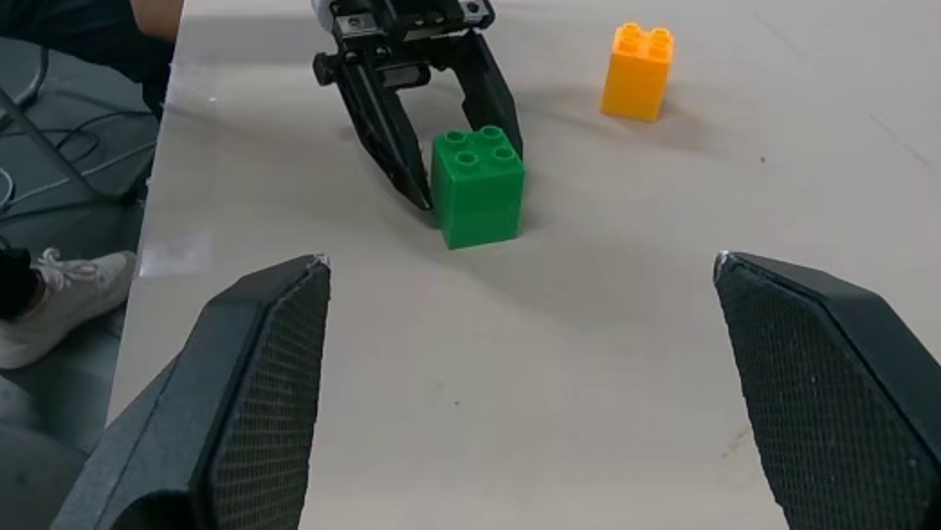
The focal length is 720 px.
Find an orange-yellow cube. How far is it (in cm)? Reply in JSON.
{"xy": [639, 73], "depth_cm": 36.3}
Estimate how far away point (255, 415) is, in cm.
7.0
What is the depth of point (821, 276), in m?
0.084
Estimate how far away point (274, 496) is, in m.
0.075
